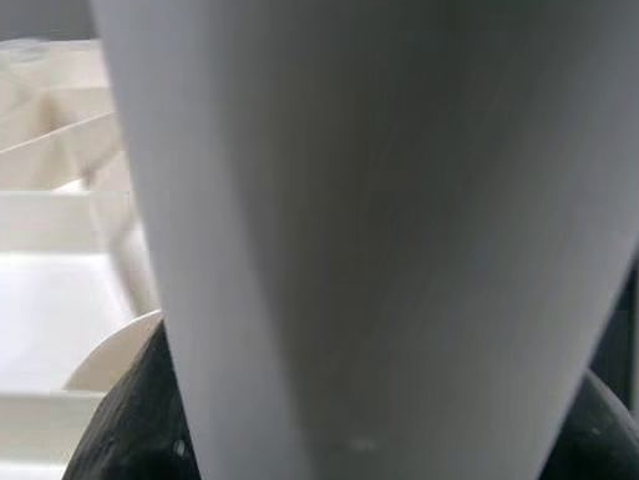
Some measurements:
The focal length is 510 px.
Is distance camera to point (397, 148) smaller than 2.4 inches? (yes/no)
=> Yes
Between point (6, 158) and point (310, 96), which is nearer the lens?
=> Point (310, 96)
Does point (183, 414) fall at a range of less than 4 inches from the camera? (yes/no)
=> Yes
How far is point (105, 450) from where the picture was taken?
=> 2.2 inches
Point (105, 450) is how far from point (397, 148)?
=> 1.8 inches
Let me know the depth of point (101, 157).
=> 12.4 inches
Tell me the distance between the camera and point (66, 190).
=> 11.3 inches
I'm wondering how far point (66, 190) is from point (6, 158).
=> 2.2 inches
